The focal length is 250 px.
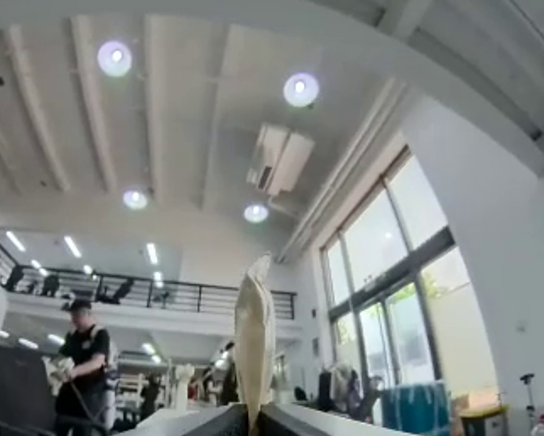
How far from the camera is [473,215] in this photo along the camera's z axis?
8.179 ft

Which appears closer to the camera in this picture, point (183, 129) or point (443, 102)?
point (443, 102)

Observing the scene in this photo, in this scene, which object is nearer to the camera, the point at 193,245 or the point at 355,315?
the point at 355,315

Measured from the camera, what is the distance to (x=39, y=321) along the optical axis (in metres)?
4.426

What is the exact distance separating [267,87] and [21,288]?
754.2 centimetres

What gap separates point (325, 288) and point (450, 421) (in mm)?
4441

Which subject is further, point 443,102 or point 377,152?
point 377,152

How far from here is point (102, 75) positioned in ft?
14.304

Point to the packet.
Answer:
(250,357)

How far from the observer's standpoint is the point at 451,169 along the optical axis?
9.653 ft

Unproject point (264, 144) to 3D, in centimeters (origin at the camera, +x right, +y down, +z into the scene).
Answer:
(-13.2, -140.1, 493.9)

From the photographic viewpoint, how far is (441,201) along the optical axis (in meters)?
3.006

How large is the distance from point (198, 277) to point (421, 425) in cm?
552.0

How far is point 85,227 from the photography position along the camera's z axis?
566.6cm

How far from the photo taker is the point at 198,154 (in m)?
5.938

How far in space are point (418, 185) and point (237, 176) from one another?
12.922 feet

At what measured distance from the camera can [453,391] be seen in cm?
228.5

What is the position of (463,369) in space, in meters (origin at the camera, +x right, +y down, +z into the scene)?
(2.321, 1.621, 2.300)
